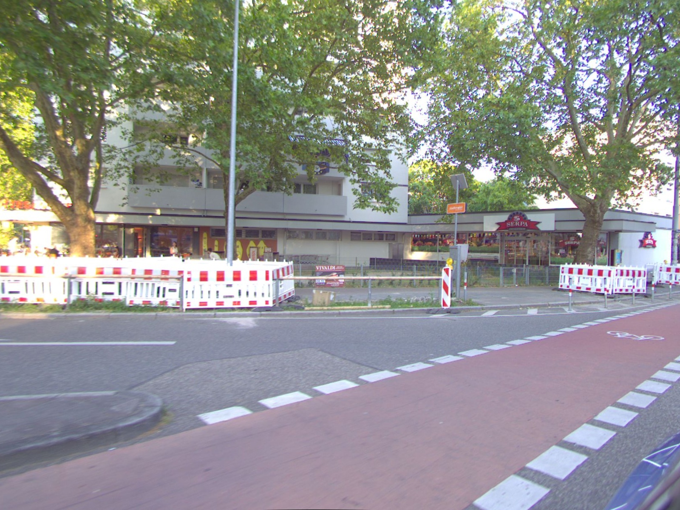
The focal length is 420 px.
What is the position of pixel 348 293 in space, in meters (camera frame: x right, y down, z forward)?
(0.29, 1.27, 14.29)

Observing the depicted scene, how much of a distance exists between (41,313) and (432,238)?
28.8 m

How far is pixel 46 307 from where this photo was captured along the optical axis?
9411 mm

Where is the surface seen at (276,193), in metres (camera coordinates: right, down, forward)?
(-4.56, -4.21, 29.90)

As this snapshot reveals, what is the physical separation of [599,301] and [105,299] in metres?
15.1

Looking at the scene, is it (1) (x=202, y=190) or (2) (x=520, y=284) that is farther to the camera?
(1) (x=202, y=190)

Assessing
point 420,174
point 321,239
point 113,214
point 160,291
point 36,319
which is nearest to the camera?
point 36,319

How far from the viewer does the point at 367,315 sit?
10165 mm

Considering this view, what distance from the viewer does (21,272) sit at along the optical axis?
31.8 feet

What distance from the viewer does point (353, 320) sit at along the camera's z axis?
9337mm

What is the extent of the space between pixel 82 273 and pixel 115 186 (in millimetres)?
19396

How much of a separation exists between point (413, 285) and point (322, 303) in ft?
23.7

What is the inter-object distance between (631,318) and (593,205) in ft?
49.9

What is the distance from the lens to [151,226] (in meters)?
29.0

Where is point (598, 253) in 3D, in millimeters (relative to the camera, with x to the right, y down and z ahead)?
(15898, -128, 26903)

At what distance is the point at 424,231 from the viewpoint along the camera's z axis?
110ft

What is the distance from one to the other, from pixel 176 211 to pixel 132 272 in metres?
19.2

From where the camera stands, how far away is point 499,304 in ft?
41.1

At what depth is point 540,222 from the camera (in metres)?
26.9

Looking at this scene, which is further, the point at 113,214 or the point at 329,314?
the point at 113,214

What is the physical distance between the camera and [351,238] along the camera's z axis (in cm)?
3253

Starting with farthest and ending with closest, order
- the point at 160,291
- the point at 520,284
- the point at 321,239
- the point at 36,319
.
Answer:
the point at 321,239
the point at 520,284
the point at 160,291
the point at 36,319

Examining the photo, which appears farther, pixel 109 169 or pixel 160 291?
pixel 109 169
